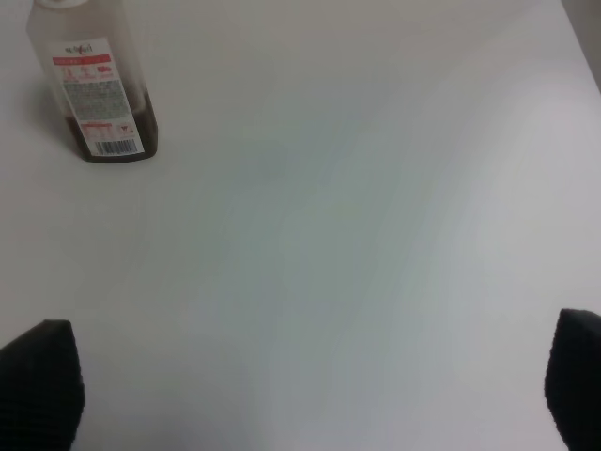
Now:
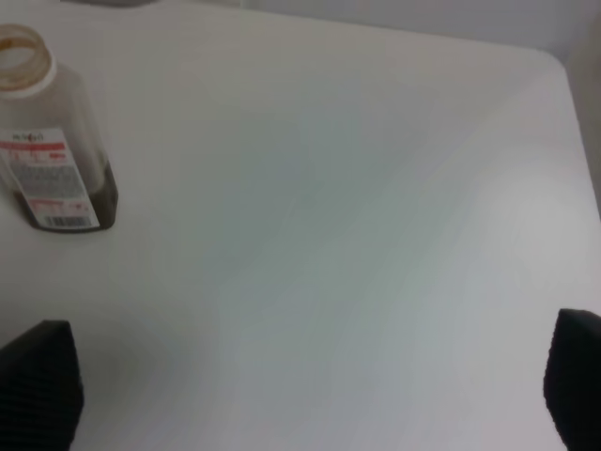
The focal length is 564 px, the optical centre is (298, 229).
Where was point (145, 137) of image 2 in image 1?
[176, 87]
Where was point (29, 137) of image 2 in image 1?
[80, 49]
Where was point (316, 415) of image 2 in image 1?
[352, 286]
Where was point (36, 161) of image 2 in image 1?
[86, 76]
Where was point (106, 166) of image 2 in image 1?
[145, 91]
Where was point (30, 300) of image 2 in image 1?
[88, 215]
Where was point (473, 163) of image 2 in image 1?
[478, 80]
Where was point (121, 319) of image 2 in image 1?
[169, 225]
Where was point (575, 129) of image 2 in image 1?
[571, 46]
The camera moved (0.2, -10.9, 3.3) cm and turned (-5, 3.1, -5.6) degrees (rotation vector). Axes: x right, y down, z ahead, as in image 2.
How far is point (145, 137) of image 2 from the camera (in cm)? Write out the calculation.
Match in image 1: (176, 87)
Lens distortion: small
Without the rotation = (176, 87) rotated by (5, -3.1, 5.6) degrees = (157, 18)
Disparity in y = 18 - 137 = -119 px
Pixels from centre = 18 - 229 = -211 px
Depth = (focal length * move down - pixels from centre * move ahead) / disparity = (564 * (-10.9) - (-211) * 3.3) / (-119) = (-6147.6 - (-696.3)) / (-119) = -5451.3 / (-119) = 45.8 cm
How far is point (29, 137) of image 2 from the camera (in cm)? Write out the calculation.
Match in image 1: (80, 49)
Lens distortion: small
Without the rotation = (80, 49) rotated by (5, -3.1, 5.6) degrees = (58, -35)
Disparity in y = -35 - 137 = -172 px
Pixels from centre = -35 - 229 = -264 px
Depth = (focal length * move down - pixels from centre * move ahead) / disparity = (564 * (-10.9) - (-264) * 3.3) / (-172) = (-6147.6 - (-871.2)) / (-172) = -5276.4 / (-172) = 30.7 cm
